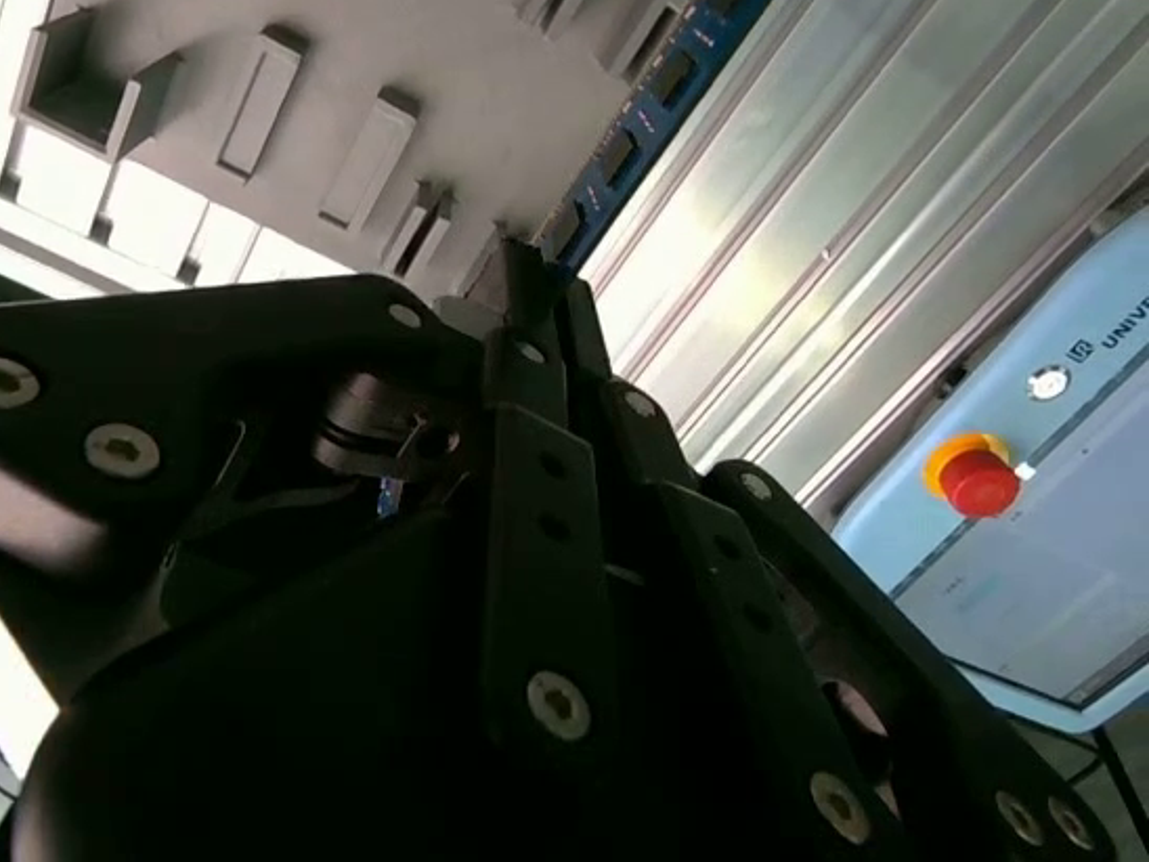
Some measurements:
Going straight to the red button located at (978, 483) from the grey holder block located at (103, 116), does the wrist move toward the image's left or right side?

Right.

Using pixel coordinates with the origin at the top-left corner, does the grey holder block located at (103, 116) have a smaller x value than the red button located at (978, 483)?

Yes.

